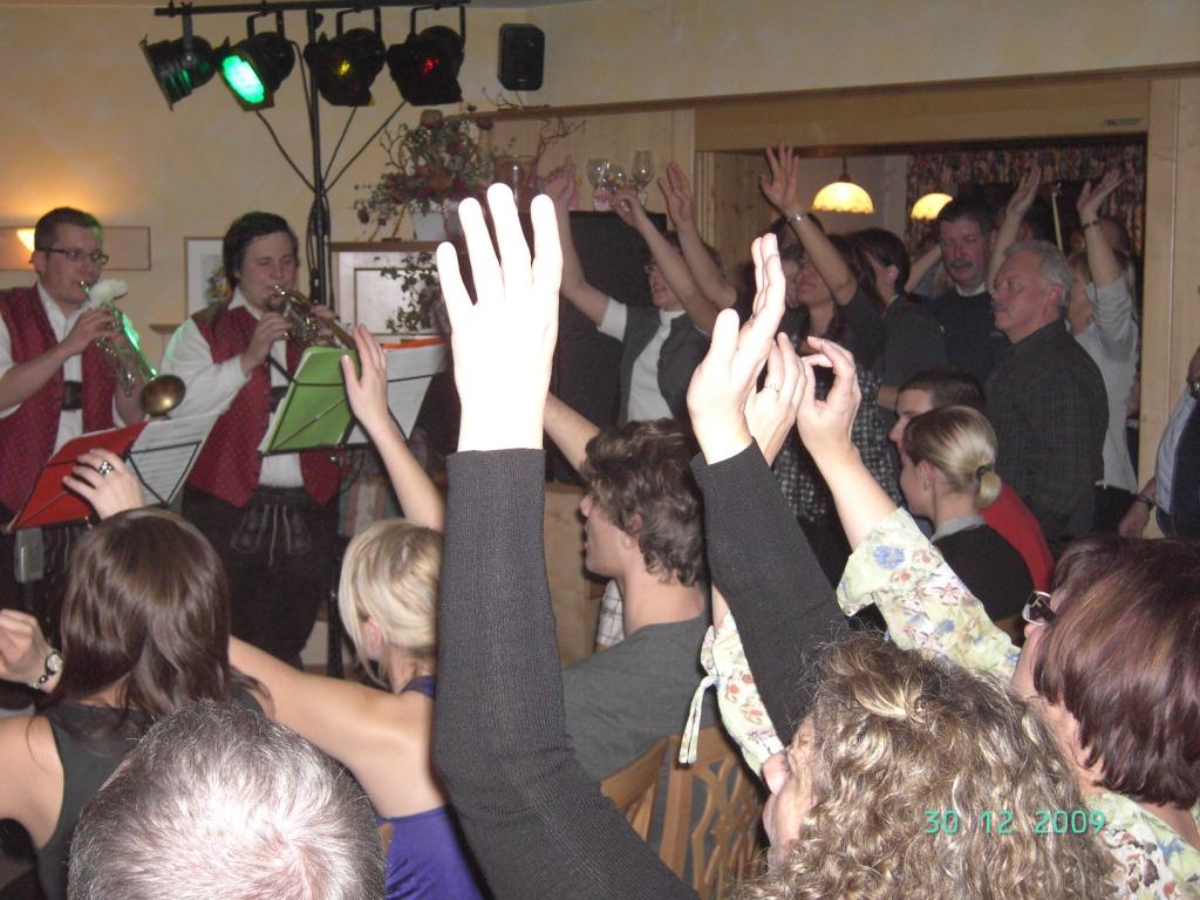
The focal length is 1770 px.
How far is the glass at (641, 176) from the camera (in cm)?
590.0
